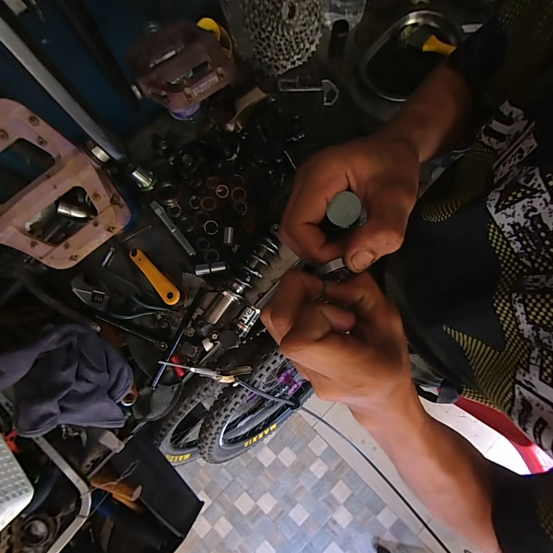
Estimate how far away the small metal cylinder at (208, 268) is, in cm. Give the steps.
Edge pixels: (194, 271), (226, 266)
True span across the view ≈ 5.9 cm
Span in the image = √((226 - 194)² + (271 - 266)²) = 32 px
Focal length ≈ 280 px
Depth = focal length · true span / span in the image = 280 · 5.9 / 32 = 51.6 cm
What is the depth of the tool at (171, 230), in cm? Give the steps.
Edge pixels: (152, 201), (193, 256)
True span across the view ≈ 13.1 cm
Span in the image = √((193 - 152)² + (256 - 201)²) = 69 px
Depth = focal length · true span / span in the image = 280 · 13.1 / 69 = 53.2 cm
